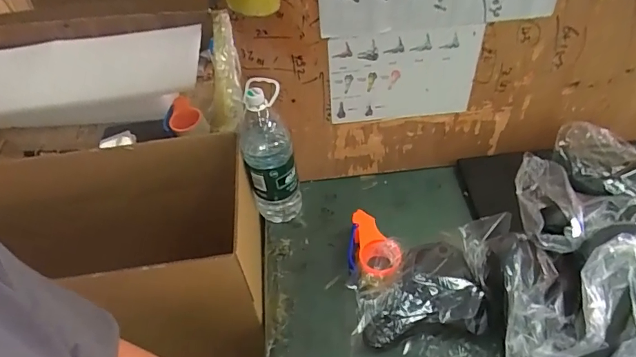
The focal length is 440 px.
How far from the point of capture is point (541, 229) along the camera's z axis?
682mm

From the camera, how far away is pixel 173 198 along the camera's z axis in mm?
966

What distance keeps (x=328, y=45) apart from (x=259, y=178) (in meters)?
0.282

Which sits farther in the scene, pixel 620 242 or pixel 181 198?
pixel 181 198

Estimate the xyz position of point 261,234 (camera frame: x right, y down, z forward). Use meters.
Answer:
(-0.124, 0.124, 0.982)

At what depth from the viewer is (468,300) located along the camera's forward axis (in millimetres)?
723

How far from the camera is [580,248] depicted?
68.3cm

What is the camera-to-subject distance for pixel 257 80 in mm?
799

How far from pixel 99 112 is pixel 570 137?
3.447 ft

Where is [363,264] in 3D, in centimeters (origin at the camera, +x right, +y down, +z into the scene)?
(8.2, 15.7, 80.4)

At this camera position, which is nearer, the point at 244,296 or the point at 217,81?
the point at 244,296

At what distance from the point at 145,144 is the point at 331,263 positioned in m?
0.437

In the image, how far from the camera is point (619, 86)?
865mm

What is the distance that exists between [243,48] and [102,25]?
52.6cm

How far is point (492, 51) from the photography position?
2.567ft

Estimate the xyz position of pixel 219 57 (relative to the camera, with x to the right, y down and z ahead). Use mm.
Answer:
(-248, -304, 1112)

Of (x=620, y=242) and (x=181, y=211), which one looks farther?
(x=181, y=211)

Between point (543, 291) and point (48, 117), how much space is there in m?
1.129

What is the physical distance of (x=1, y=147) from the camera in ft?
3.571

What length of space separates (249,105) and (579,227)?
0.570m

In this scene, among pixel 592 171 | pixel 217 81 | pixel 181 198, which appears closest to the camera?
pixel 592 171

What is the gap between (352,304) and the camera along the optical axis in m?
0.823

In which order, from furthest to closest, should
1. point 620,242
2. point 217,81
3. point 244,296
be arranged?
point 217,81, point 244,296, point 620,242
